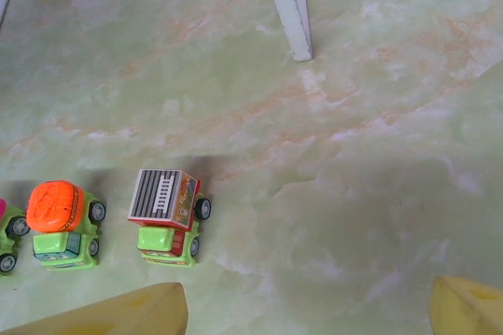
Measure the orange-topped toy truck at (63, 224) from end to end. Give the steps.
Physical size ~ 5.3 cm
Endpoints: (55, 270), (71, 184)
Size in pixels = sqrt((71 - 55)**2 + (270 - 184)**2) = 87 px
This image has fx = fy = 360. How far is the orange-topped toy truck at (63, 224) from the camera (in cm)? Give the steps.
Depth = focal length * physical size / size in pixels = 360 * 5.3 / 87 = 21.9 cm
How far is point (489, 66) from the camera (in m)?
0.224
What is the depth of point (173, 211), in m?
0.187
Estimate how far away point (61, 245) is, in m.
0.201
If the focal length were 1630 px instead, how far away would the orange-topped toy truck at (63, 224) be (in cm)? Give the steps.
Depth = focal length * physical size / size in pixels = 1630 * 5.3 / 87 = 99.3 cm
